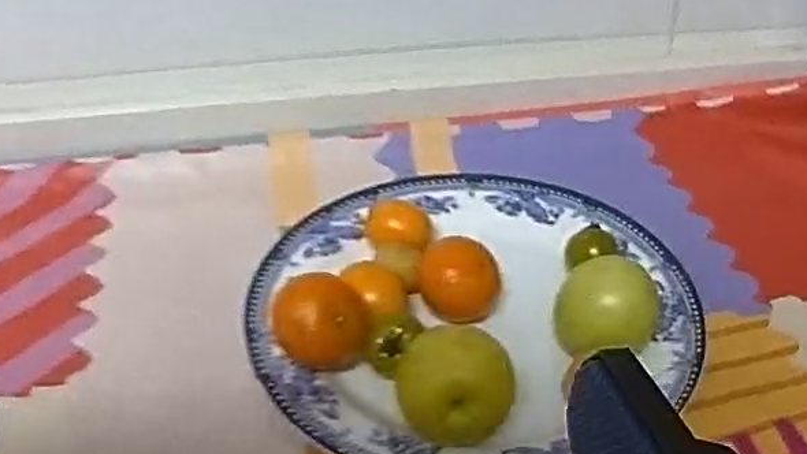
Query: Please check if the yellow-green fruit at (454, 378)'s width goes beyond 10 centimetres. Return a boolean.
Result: false
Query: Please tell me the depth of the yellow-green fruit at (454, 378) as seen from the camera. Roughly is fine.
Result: 31 centimetres
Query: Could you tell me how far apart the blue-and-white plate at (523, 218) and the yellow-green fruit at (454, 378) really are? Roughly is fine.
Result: 16 centimetres
